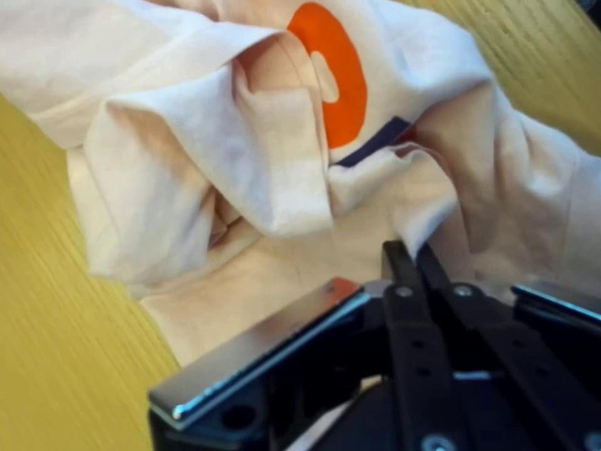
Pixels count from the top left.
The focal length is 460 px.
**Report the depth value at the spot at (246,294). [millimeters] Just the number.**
215

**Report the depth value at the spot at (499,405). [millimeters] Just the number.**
87

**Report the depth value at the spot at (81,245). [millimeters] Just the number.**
246

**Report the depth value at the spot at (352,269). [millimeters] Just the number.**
197

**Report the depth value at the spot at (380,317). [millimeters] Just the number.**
122

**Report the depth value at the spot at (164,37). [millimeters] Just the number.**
174

